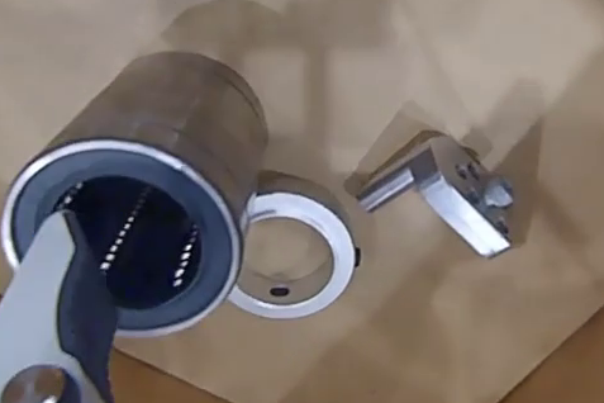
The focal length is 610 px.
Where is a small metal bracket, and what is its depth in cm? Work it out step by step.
Pixel: (448, 197)
Edge pixels: (384, 163), (507, 213)
Apparent size = √((507 − 384)² + (213 − 163)²) = 133 px
Actual size ≈ 4.3 cm
Depth = focal length × actual size / apparent size = 610 × 4.3 / 133 = 19.7 cm
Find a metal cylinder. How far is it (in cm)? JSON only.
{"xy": [167, 150], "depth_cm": 12.4}
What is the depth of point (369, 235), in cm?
21.5
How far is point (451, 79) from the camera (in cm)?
19.2
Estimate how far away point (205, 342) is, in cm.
23.1
